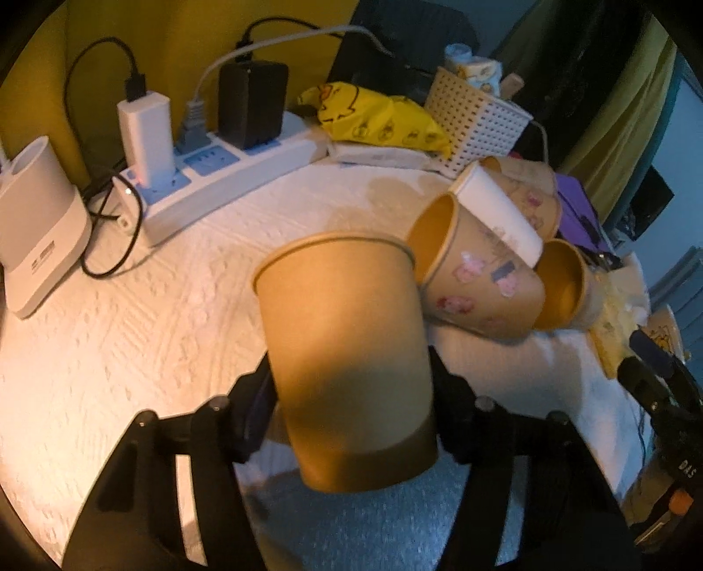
Input: How much is the width of the plain brown cup, in inches?
Output: 2
Input: how far away is the plain brown cup from the camera in this shot
Answer in inches.
Output: 3
